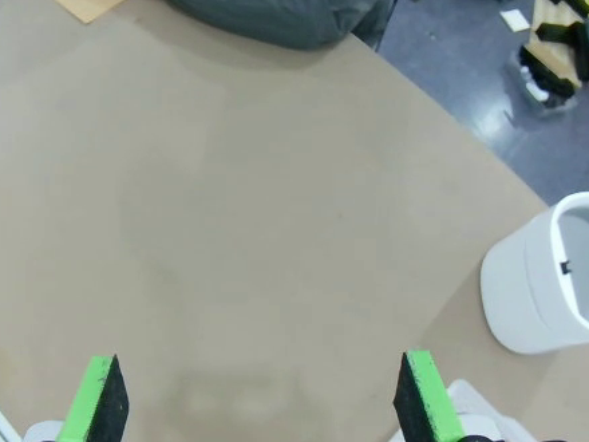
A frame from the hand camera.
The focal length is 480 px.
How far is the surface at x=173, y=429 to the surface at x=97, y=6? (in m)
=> 0.523 meters.
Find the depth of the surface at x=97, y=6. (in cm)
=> 56.4 centimeters.
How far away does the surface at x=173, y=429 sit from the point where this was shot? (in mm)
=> 407 millimeters.
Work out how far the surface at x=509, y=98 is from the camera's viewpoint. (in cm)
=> 174.6 centimeters.
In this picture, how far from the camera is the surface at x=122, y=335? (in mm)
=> 430 millimeters.
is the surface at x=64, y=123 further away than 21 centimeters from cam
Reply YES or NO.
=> YES.
